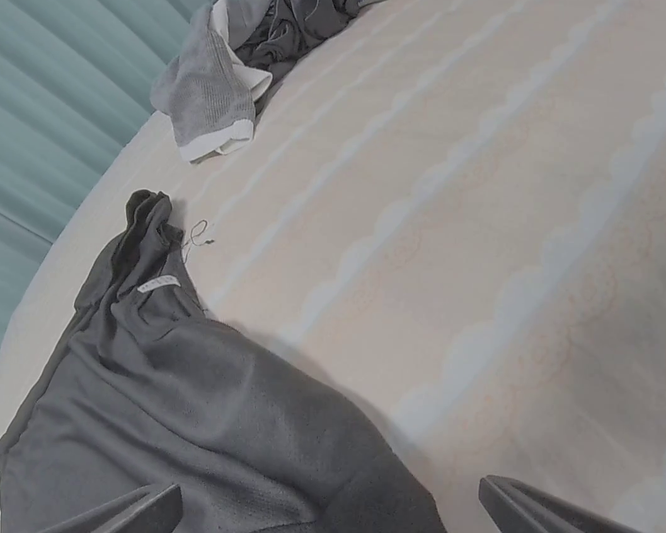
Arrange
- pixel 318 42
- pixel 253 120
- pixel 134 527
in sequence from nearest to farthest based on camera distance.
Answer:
pixel 134 527 → pixel 253 120 → pixel 318 42

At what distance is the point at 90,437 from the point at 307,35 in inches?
19.93

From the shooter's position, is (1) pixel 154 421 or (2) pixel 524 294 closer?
(2) pixel 524 294

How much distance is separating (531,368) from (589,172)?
93mm

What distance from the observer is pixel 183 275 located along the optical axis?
24.6cm

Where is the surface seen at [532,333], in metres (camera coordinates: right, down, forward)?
(0.070, 0.021, 0.103)

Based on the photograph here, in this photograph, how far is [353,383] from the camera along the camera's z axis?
0.421ft

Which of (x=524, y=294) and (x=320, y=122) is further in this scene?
(x=320, y=122)

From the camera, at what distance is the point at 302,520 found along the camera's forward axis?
9.7cm

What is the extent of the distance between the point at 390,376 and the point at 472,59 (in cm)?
23.0

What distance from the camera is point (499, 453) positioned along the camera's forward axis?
0.288ft

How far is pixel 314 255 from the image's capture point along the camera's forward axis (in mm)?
182

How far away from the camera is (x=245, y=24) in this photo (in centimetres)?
36.8

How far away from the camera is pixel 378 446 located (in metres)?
0.100

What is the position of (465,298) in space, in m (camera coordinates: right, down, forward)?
(0.052, 0.012, 0.124)

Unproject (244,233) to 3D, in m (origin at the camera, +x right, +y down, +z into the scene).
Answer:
(-0.063, -0.025, 0.234)

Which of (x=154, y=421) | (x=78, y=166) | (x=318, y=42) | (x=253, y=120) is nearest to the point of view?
(x=154, y=421)

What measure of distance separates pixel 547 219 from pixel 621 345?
0.192 feet

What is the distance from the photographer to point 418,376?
116mm

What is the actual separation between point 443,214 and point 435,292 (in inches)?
1.65

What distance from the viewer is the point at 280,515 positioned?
10.0cm

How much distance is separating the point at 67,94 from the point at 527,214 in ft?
5.552

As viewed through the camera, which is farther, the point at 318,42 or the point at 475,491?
the point at 318,42
